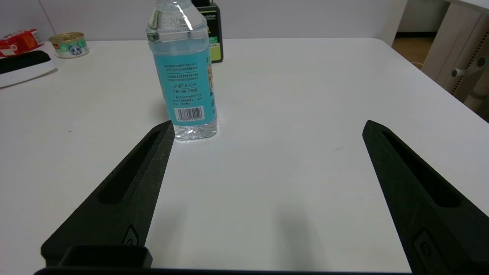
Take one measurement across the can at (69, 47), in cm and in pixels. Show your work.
True size ≈ 5.5 cm
Edges: (65, 33), (72, 58)
Apparent size = sqrt((72 - 65)^2 + (58 - 33)^2) = 26 px
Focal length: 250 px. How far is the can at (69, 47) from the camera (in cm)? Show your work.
Distance = focal length * true size / apparent size = 250 * 5.5 / 26 = 52.9 cm
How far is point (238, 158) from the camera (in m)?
0.298
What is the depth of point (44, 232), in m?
0.226
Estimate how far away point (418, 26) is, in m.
2.586
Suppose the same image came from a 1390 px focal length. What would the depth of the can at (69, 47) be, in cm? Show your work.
Distance = focal length * true size / apparent size = 1390 * 5.5 / 26 = 294.0 cm
